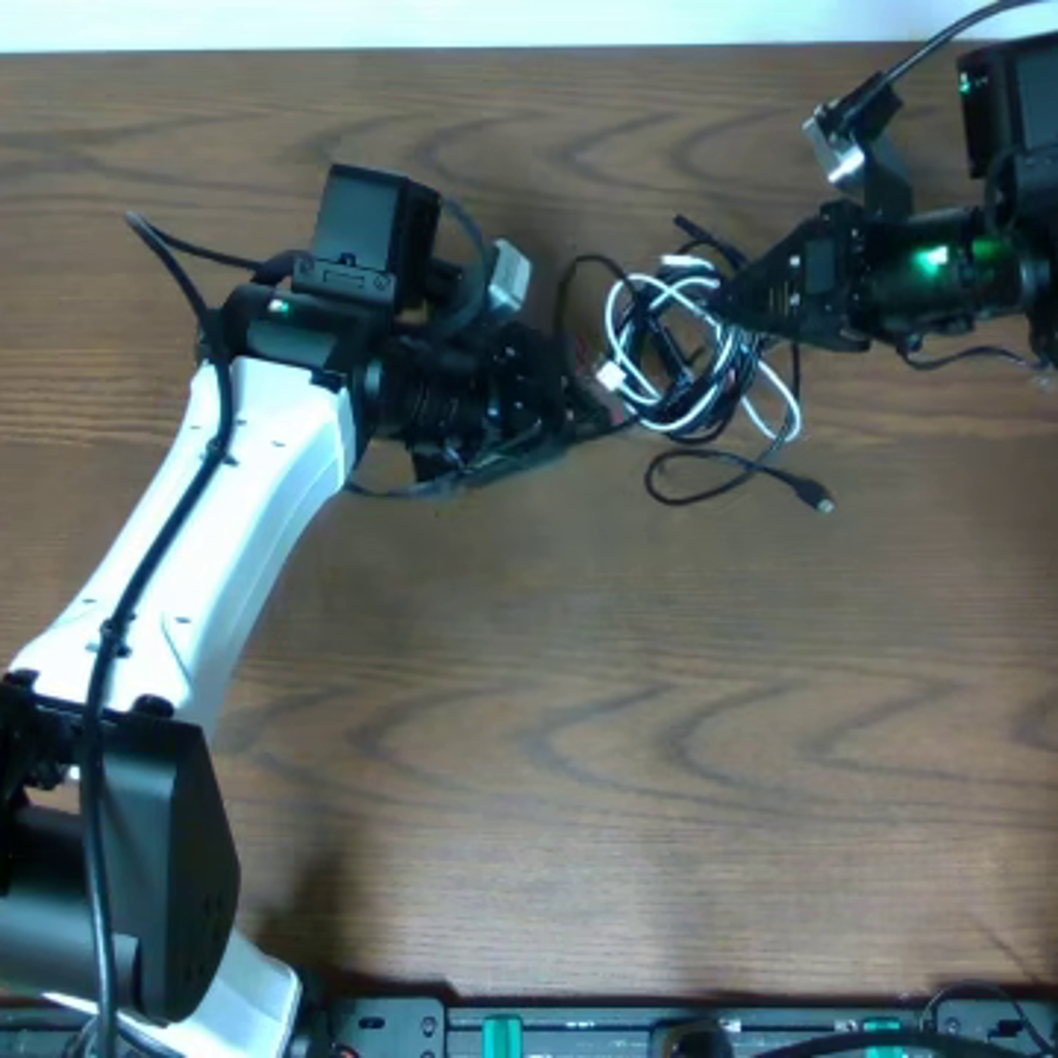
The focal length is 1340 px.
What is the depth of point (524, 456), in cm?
72.9
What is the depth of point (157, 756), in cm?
42.9
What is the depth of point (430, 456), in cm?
75.6
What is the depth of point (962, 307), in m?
0.668
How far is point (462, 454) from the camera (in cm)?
73.1
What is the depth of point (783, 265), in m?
0.733
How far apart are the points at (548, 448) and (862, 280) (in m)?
0.185
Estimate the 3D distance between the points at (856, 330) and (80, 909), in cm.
44.7
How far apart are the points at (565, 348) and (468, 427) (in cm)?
7.2
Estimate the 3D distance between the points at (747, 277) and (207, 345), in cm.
31.5
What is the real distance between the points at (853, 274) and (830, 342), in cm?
4.3
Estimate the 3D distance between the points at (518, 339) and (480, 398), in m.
0.039
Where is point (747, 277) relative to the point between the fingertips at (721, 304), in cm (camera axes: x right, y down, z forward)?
1.3, -1.2, -1.7
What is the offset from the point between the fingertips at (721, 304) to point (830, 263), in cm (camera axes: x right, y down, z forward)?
5.0, -1.1, -6.3
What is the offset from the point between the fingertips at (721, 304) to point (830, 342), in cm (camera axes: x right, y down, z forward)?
5.0, 3.0, -6.1
